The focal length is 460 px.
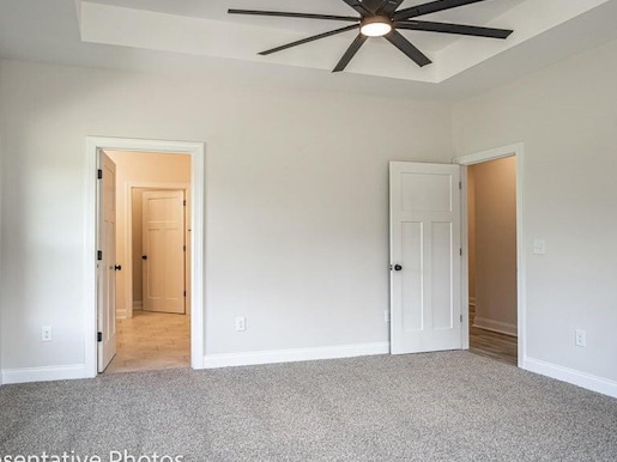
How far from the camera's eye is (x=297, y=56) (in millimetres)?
3744

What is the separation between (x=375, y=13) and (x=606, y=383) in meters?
3.00

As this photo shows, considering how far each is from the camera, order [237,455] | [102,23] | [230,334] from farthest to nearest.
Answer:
[230,334] → [102,23] → [237,455]

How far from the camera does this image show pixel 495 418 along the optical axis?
9.56ft

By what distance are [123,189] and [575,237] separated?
5586 millimetres

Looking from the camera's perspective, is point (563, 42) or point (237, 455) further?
point (563, 42)

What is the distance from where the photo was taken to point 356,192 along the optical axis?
4495 mm

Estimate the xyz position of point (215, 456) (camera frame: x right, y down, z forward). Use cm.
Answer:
(-48, 116, 236)

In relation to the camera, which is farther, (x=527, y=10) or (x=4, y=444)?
(x=527, y=10)

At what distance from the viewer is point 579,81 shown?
11.8 feet

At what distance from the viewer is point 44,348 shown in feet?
11.7

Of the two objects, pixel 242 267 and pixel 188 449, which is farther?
pixel 242 267

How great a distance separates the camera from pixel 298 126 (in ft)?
14.2

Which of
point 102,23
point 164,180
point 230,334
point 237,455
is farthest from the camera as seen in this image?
point 164,180

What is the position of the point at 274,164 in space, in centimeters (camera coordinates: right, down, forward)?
(-31, -61, 422)

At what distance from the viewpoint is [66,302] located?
3.62 metres

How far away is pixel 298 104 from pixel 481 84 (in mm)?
1665

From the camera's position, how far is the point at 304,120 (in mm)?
4342

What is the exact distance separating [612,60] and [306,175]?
8.10 feet

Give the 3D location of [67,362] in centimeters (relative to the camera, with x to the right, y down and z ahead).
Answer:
(-192, 104, 362)

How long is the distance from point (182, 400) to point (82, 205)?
174 centimetres

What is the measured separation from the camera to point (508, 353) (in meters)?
4.63

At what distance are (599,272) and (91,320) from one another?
153 inches
